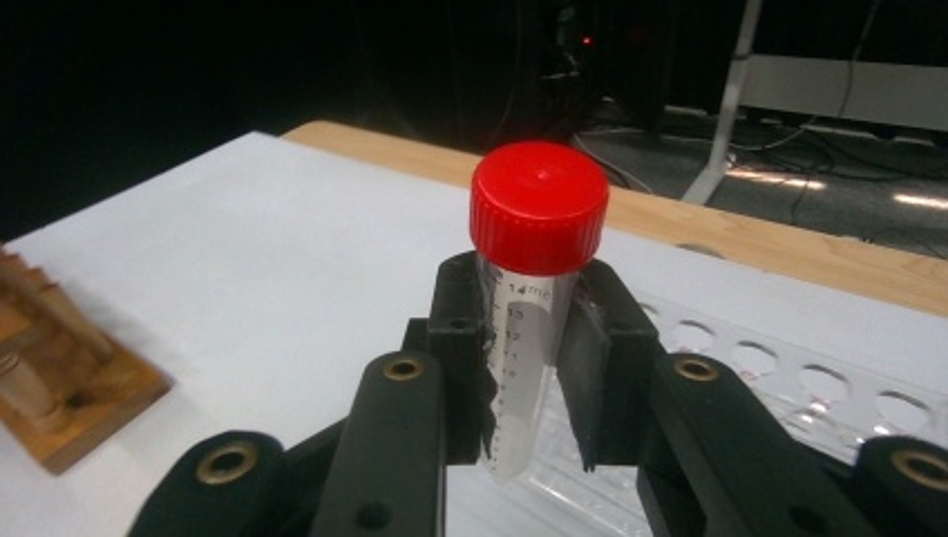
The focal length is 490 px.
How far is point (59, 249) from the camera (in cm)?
44.4
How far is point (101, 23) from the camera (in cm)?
92.3
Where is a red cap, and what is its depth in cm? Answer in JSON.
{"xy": [542, 184], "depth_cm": 6.0}
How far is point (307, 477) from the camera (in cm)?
6.2
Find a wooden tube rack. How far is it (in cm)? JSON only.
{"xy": [77, 383], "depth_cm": 29.0}
